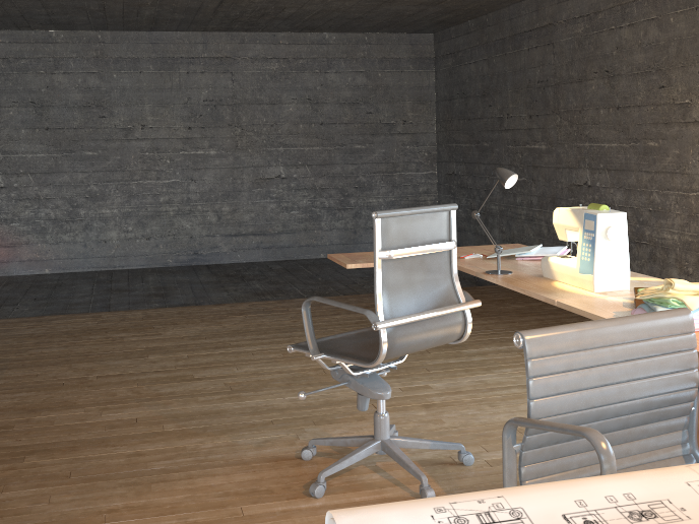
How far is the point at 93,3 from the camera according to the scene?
7.63m

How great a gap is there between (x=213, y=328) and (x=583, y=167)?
3208 millimetres

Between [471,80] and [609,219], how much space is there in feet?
21.6

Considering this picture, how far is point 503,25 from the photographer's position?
27.8 ft

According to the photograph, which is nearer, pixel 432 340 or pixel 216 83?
pixel 432 340

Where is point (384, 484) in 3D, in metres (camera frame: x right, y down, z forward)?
(0.13, 0.80, 3.43)

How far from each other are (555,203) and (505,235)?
113 centimetres

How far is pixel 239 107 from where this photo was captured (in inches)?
392

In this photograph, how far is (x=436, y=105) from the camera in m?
10.5

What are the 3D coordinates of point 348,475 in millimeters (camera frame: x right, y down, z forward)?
(-1, 794, 3531)

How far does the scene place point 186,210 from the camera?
997 cm

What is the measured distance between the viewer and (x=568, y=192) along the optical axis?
749 centimetres

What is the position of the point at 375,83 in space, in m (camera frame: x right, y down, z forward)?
(0.30, -2.07, 10.31)

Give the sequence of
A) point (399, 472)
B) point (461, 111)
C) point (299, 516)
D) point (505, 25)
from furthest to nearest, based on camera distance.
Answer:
point (461, 111)
point (505, 25)
point (399, 472)
point (299, 516)

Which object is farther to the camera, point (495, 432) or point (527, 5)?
point (527, 5)

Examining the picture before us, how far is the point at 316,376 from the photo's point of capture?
4.96 m

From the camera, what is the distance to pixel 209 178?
9.98 metres

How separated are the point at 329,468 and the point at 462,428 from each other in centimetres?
88

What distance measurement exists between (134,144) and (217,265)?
5.28 ft

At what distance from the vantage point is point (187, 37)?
972 centimetres

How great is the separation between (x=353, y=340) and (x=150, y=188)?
6713 millimetres

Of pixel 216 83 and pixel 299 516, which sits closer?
pixel 299 516

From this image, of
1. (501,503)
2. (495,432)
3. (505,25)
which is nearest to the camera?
(501,503)
